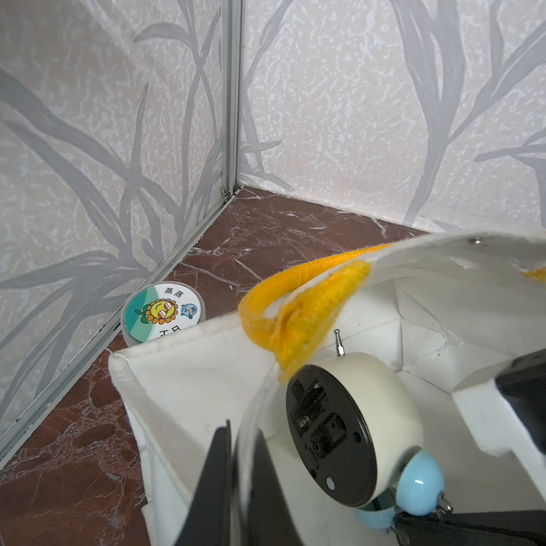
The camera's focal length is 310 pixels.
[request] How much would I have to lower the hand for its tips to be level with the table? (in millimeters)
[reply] 219 millimeters
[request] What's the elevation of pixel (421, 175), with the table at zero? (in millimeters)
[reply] 78 millimeters
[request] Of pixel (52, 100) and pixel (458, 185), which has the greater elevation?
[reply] pixel (52, 100)
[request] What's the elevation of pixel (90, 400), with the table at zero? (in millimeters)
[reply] 0 millimeters
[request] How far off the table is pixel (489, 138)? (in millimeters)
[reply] 155 millimeters
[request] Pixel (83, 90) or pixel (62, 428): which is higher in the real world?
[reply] pixel (83, 90)
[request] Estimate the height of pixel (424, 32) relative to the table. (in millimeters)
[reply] 276 millimeters
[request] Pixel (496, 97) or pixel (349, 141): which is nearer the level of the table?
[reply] pixel (349, 141)
